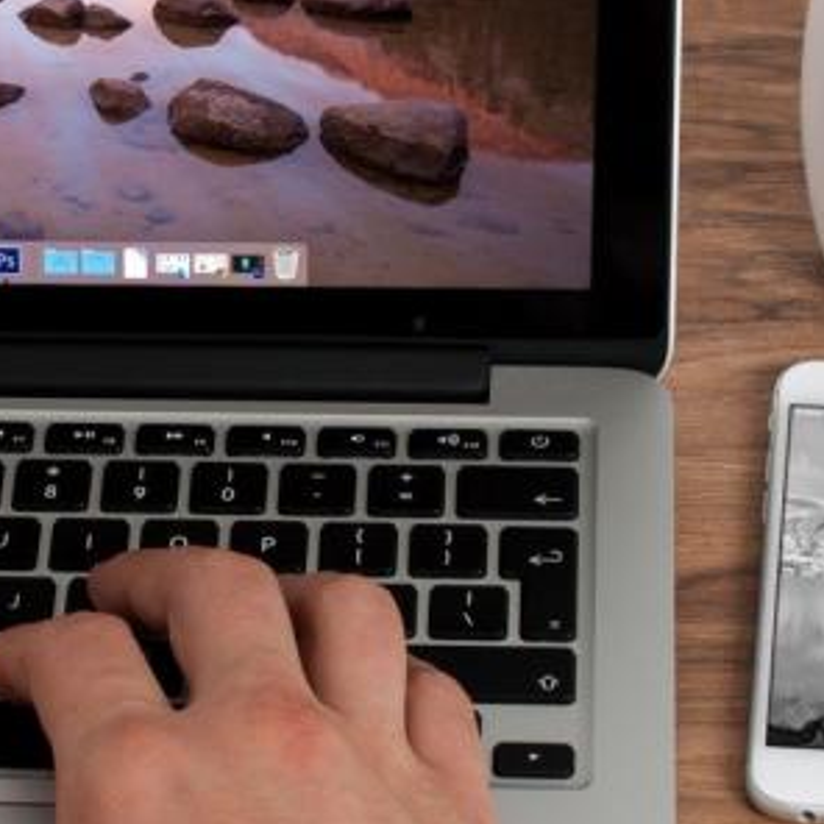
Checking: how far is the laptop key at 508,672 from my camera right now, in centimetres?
79.8

